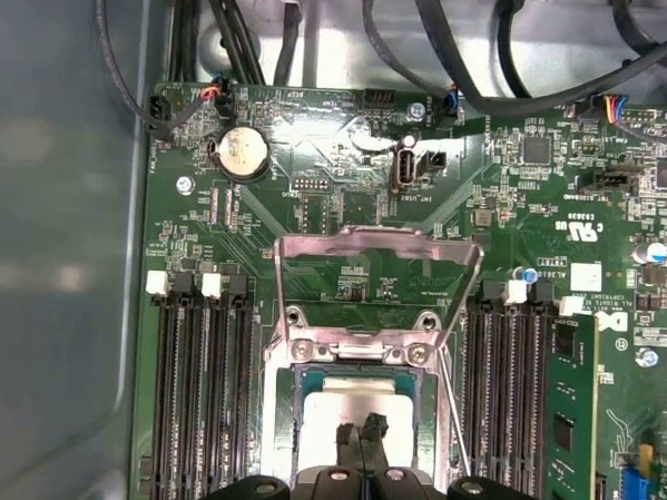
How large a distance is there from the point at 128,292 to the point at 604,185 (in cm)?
19.8

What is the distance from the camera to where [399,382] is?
0.573 ft

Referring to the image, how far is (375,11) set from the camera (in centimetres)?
20.5

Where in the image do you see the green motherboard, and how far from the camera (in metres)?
(311, 167), 0.185 metres

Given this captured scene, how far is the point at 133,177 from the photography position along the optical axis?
17.5cm

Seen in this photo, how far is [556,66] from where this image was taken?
0.204m

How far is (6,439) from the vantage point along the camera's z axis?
108mm

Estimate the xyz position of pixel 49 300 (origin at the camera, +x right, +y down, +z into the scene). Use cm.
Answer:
(-8.1, 1.4, 12.4)

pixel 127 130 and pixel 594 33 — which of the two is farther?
pixel 594 33

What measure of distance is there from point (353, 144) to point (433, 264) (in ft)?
0.198

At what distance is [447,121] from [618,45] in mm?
96

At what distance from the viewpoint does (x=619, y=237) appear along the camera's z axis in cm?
18.6

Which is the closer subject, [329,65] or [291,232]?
[291,232]

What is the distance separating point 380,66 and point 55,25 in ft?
0.424

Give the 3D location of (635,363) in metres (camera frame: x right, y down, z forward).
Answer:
(0.127, 0.048, 0.183)

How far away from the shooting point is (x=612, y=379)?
182 mm

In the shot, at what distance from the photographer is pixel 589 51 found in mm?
205

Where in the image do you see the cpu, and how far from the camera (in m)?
(324, 418), 0.169 m

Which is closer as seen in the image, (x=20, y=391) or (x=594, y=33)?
(x=20, y=391)

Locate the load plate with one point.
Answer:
[372,246]
